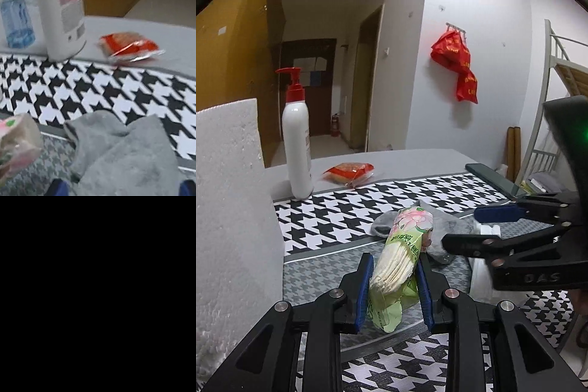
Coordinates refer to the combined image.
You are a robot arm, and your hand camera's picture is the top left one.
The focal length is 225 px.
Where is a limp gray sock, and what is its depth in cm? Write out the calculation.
Position in the image: (122, 165)
Opposite edges: (70, 171), (173, 150)
Span in pixels = sqrt((173 - 70)^2 + (171 - 150)^2) = 105 px
Actual span ≈ 8.1 cm
Distance from the camera = focal length * actual span / span in pixels = 225 * 8.1 / 105 = 17.4 cm
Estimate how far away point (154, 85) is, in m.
0.258
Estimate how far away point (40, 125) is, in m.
0.219
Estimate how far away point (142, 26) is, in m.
0.367
